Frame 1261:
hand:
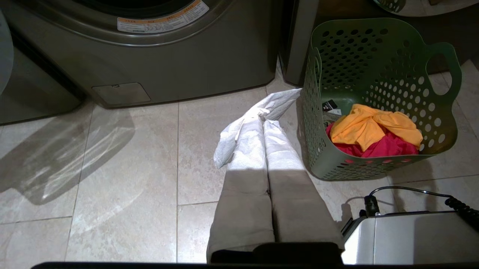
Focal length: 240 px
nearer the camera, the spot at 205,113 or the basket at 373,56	the basket at 373,56
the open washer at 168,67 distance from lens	757 mm
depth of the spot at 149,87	835 mm
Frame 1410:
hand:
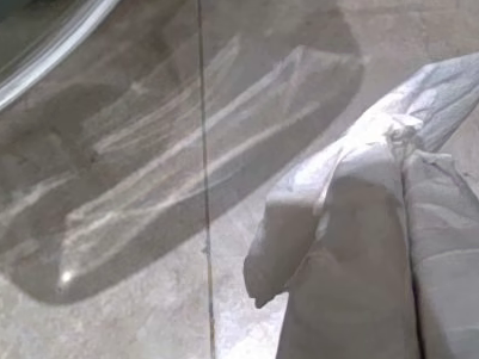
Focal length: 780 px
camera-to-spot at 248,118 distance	793 mm
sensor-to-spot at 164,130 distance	800 mm
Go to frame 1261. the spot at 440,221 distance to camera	482 mm
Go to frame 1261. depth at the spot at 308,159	813 mm
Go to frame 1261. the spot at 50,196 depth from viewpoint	809 mm
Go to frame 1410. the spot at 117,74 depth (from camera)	821 mm
